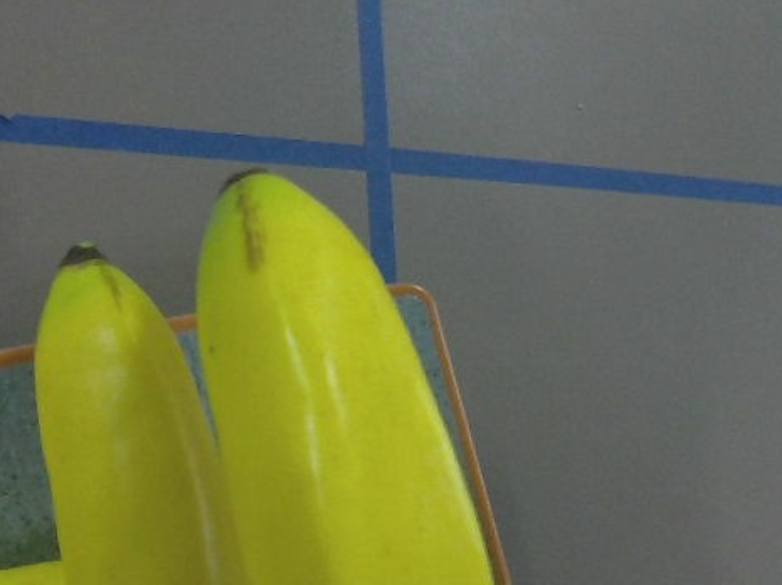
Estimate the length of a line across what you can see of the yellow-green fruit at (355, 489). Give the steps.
Physical size ≈ 3.7 cm
Edges: (235, 509), (461, 472)
Apparent size = √((461 − 235)² + (509 − 472)²) = 229 px
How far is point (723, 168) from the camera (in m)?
0.36
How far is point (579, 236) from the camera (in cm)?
33.2
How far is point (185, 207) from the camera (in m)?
0.28
